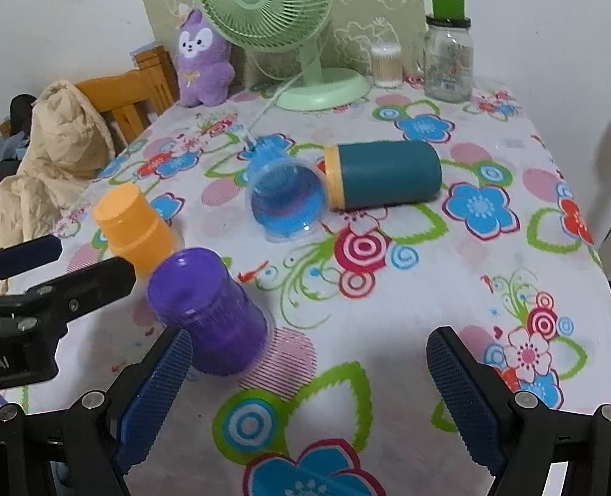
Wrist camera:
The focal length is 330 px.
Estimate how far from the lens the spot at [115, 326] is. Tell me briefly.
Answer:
Around 0.272 m.
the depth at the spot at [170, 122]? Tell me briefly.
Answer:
About 0.597 m.
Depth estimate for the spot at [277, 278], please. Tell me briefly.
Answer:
Depth: 0.282 m.
